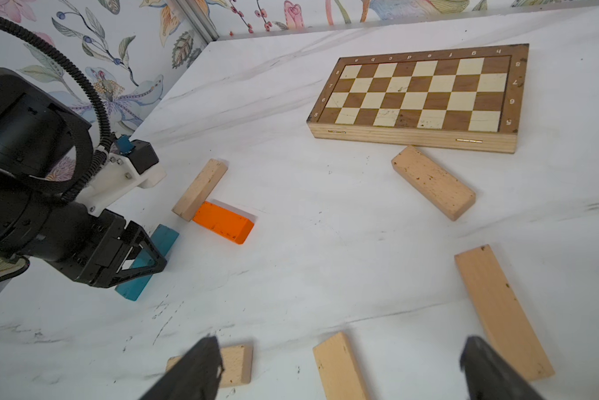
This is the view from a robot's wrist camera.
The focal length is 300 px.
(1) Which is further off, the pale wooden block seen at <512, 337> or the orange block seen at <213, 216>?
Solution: The orange block
